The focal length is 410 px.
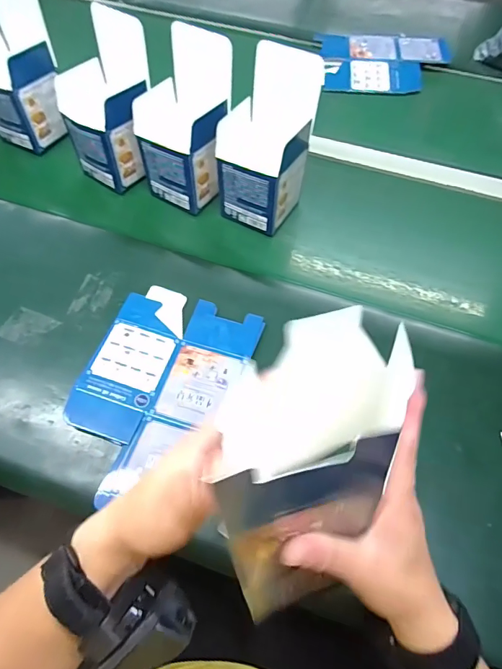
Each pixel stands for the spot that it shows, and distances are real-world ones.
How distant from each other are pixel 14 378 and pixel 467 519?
483 millimetres

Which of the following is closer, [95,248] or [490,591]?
[490,591]

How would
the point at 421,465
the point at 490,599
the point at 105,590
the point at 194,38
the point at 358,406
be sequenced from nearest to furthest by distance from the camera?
the point at 358,406, the point at 105,590, the point at 490,599, the point at 421,465, the point at 194,38

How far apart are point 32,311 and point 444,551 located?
1.667 ft

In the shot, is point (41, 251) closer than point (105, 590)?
No

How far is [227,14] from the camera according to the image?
787 mm

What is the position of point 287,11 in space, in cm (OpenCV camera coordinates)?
(7.2, -64.3, 81.2)

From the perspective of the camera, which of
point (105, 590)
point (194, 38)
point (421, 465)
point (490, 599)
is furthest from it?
point (194, 38)

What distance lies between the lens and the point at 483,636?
0.35m

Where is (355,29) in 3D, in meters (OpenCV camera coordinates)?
(0.200, -0.585, 0.783)

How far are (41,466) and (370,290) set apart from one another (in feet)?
1.34

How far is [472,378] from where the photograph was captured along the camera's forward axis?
43.4cm

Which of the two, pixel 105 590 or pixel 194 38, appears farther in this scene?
pixel 194 38

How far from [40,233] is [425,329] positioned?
485 millimetres

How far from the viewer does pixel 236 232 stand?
0.55 m

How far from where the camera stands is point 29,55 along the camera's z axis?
1.733 ft

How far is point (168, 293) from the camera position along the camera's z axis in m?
0.49

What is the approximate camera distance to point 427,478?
41.4 cm

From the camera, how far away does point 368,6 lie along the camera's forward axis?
0.81 meters

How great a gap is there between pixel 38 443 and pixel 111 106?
0.39m

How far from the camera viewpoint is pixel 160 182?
54.2 cm

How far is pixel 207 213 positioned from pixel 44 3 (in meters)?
0.32

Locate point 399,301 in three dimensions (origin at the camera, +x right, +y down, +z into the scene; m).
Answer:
(0.182, -0.040, 0.500)
